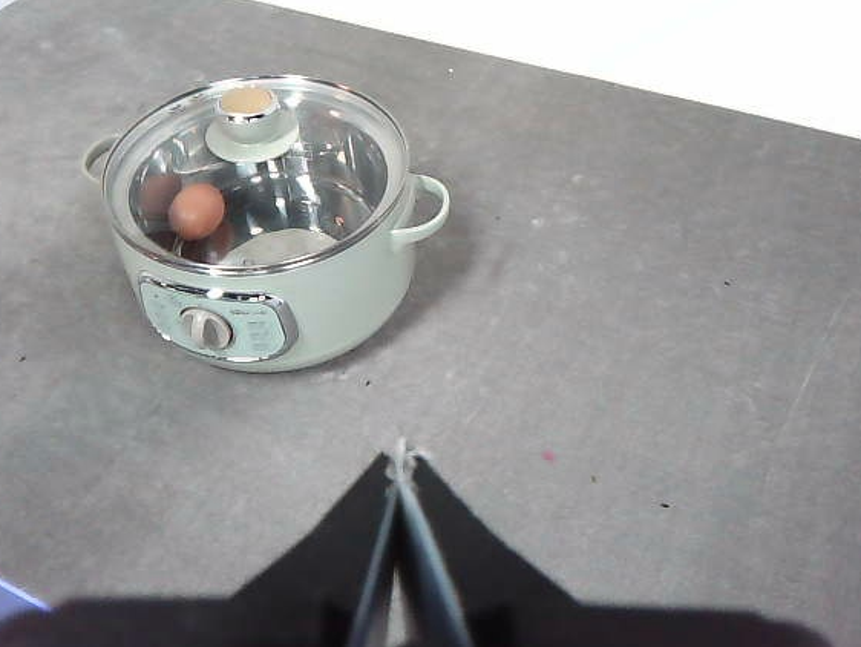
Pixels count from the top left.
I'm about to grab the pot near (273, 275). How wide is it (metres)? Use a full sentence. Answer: The width across the pot near (273, 275) works out to 0.234 m.
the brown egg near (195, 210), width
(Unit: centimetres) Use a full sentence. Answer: The physical width of the brown egg near (195, 210) comes out to 5.1 cm.
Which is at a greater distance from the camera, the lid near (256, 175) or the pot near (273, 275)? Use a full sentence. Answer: Between the lid near (256, 175) and the pot near (273, 275), the greater distance from the camera belongs to the lid.
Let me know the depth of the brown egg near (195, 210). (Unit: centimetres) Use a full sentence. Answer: The distance from the camera to the brown egg near (195, 210) is 58.9 cm.
